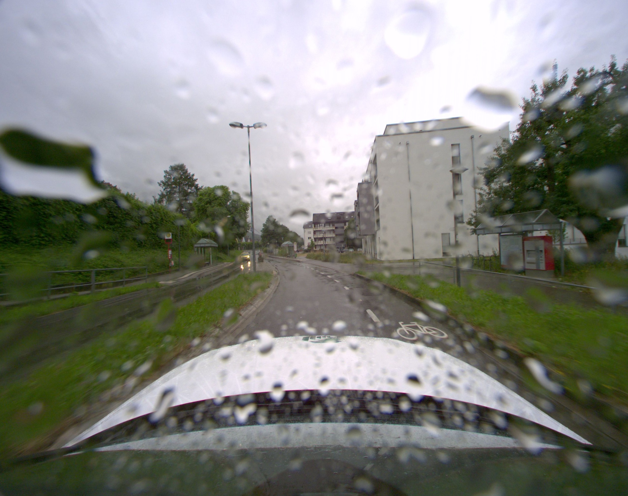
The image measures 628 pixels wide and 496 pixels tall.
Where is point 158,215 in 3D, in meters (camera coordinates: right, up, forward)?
(-14.64, 2.81, 21.49)

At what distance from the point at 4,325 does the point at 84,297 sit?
96.9 inches

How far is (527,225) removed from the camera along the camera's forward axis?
10.4 m

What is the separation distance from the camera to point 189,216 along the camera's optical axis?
56594mm

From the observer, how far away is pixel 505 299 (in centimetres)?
495

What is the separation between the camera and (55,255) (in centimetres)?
1097

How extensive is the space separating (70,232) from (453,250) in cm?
2982

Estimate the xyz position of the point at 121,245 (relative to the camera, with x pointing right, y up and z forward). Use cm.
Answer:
(-1409, 4, 1686)

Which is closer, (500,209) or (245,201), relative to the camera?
(500,209)

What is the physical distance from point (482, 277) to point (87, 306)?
1556 centimetres

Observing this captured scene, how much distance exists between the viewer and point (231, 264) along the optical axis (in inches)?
1357

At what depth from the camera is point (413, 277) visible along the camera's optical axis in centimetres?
930

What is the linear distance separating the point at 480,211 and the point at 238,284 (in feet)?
51.0

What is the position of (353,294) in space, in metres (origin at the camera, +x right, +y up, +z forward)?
(1.17, -1.55, 7.79)

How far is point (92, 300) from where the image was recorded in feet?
25.5

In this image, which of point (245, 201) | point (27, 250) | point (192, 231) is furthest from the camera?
point (245, 201)

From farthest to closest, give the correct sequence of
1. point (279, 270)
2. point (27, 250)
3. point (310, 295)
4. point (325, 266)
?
point (325, 266)
point (279, 270)
point (27, 250)
point (310, 295)

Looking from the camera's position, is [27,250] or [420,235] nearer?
[27,250]

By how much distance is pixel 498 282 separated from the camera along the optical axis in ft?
32.9

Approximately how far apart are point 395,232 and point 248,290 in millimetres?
20929

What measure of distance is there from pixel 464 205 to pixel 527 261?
1474 cm

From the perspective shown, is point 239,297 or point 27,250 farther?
point 27,250

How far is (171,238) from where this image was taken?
18.8m
